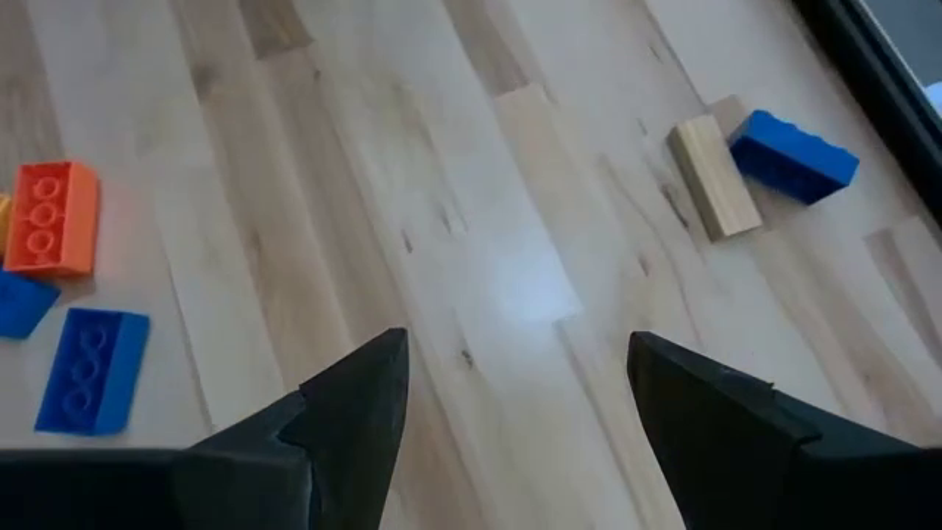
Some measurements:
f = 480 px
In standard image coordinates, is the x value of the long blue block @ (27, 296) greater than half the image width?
no
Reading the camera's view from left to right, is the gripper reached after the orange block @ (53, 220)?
yes
